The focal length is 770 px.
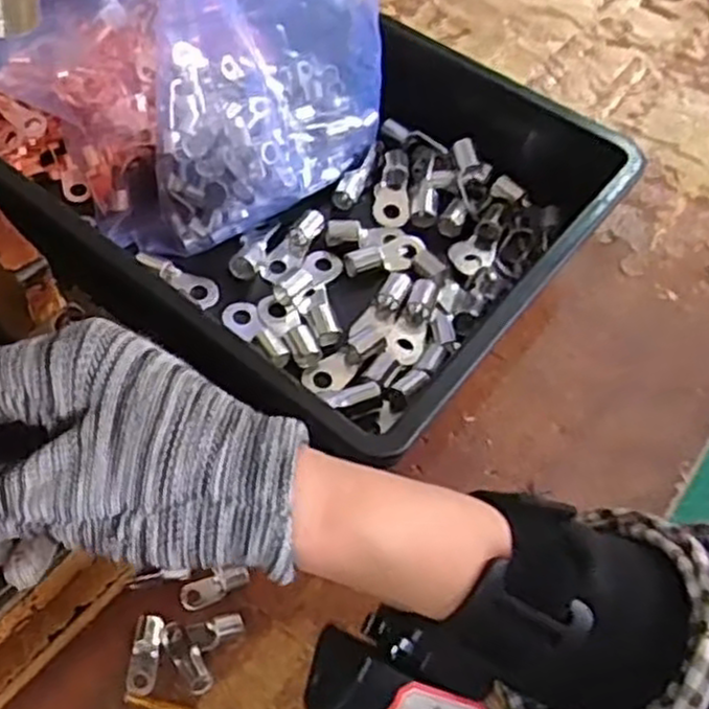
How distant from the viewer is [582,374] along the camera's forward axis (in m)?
0.447

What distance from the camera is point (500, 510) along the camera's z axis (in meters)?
0.247

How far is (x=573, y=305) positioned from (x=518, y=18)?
0.832ft

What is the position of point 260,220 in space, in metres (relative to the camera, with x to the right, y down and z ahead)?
(-0.057, -0.078, 0.445)

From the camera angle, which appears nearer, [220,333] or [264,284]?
[220,333]

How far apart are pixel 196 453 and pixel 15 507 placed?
55mm

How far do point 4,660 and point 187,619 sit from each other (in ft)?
0.268

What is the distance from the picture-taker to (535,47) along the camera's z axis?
22.97 inches

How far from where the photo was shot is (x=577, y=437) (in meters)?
0.421

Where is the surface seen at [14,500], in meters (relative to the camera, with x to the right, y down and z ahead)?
(-0.097, 0.042, 0.204)

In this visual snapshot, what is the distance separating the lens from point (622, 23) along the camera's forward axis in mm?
612

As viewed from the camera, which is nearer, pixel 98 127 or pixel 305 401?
pixel 305 401

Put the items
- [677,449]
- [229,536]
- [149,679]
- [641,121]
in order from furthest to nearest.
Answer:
[641,121] → [677,449] → [149,679] → [229,536]

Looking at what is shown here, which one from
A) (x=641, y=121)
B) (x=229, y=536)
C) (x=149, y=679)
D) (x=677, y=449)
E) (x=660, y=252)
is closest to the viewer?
(x=229, y=536)

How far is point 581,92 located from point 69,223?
1.225ft

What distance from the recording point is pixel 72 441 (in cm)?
20.3

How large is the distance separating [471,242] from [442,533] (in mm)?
281

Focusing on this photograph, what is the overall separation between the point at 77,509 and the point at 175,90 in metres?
0.298

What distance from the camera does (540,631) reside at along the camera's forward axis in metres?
0.237

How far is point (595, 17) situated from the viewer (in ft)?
1.999

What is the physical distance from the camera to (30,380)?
0.687 feet

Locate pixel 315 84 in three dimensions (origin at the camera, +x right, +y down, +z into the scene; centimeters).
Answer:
(-2.7, -16.1, 46.4)

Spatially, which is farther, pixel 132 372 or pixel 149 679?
pixel 149 679
